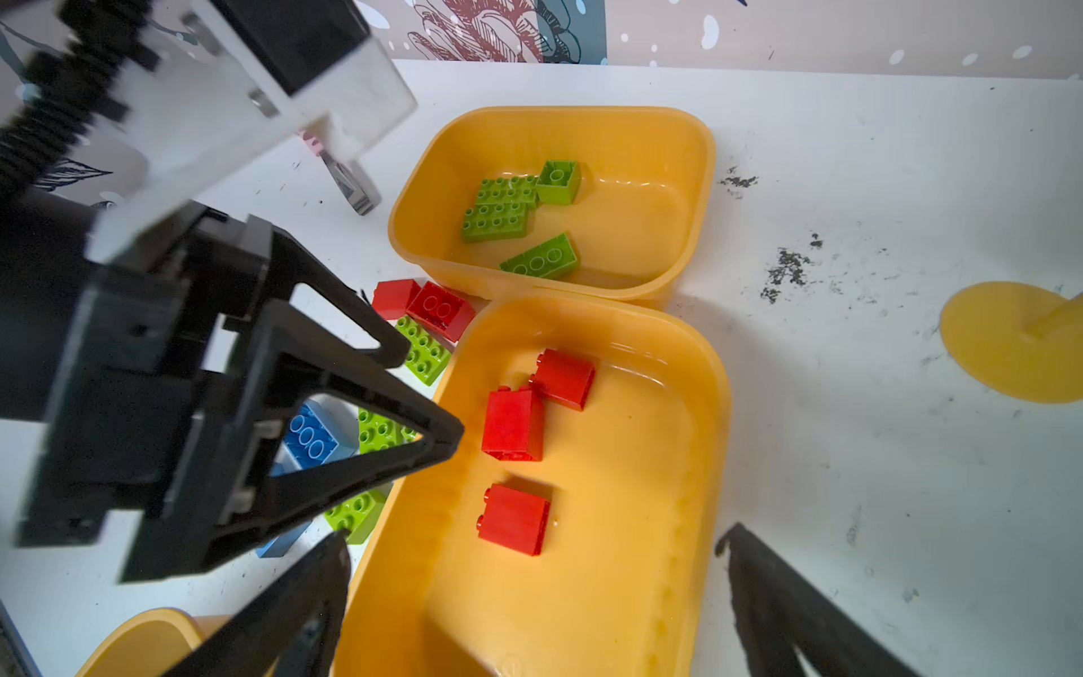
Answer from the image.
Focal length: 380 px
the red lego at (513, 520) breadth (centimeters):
4.0
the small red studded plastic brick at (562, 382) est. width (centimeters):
4.0
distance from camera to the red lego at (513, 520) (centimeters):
24.0
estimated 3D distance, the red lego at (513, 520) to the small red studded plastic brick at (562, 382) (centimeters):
8.9
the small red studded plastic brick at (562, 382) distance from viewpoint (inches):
10.6
